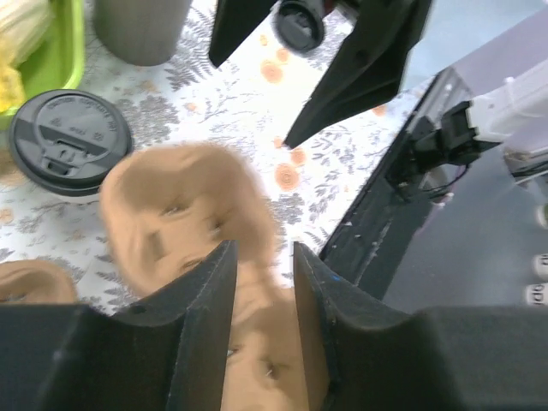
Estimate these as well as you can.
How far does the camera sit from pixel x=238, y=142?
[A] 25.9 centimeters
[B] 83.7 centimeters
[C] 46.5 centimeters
[C] 46.5 centimeters

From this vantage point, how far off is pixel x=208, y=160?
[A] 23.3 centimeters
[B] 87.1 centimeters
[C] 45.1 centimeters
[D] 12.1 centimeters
[A] 23.3 centimeters

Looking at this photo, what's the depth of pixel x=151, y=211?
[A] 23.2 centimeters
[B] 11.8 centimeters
[A] 23.2 centimeters

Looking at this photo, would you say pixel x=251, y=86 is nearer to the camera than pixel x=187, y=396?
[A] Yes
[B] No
[B] No

